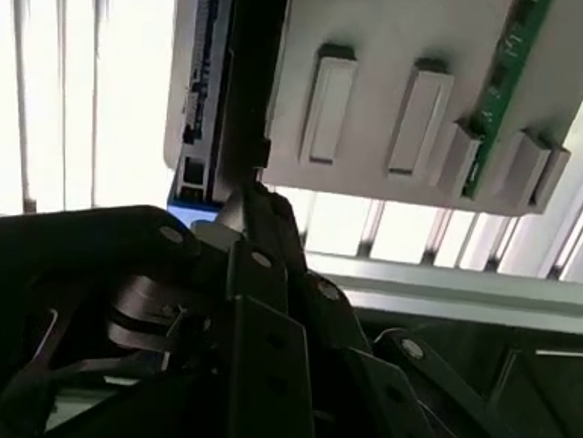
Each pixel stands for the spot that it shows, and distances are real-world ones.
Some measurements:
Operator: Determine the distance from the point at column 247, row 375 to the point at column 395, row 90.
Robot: 0.250 meters.
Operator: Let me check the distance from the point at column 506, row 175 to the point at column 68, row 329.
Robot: 0.283 meters.
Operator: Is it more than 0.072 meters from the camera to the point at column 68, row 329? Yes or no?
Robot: Yes.
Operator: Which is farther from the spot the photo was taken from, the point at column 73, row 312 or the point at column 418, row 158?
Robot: The point at column 418, row 158.
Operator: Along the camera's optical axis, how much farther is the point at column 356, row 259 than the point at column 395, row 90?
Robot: 0.058 meters.
